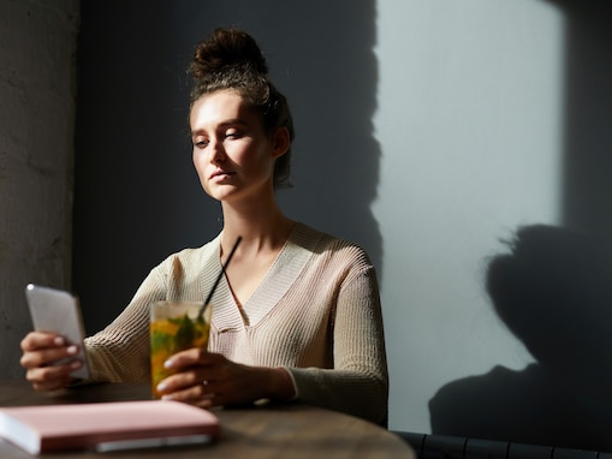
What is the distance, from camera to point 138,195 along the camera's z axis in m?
2.09

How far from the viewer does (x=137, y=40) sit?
211cm

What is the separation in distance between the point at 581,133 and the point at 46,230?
1.24 metres

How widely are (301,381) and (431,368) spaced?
2.31 feet

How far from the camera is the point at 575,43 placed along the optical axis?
5.70 ft

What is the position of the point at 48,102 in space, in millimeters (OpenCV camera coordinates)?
(-624, -308, 2070)

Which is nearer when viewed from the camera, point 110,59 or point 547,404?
point 547,404

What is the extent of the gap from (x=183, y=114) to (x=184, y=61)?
0.43 ft

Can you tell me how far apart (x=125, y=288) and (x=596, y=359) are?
3.56 ft

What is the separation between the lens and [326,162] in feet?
6.31

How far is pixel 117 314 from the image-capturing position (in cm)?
210

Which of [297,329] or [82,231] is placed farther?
[82,231]

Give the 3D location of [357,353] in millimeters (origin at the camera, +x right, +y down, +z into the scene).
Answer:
(85, 205, 1428)

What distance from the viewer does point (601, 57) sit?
1719mm

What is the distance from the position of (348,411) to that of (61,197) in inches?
43.8

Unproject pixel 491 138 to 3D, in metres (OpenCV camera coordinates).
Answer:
(0.38, -0.19, 1.79)

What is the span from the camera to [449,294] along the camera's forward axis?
182 cm

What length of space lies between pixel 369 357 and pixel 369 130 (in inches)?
25.0

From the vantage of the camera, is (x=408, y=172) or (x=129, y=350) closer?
(x=129, y=350)

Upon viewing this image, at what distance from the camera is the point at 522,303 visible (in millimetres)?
1761

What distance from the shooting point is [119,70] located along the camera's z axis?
2.12m
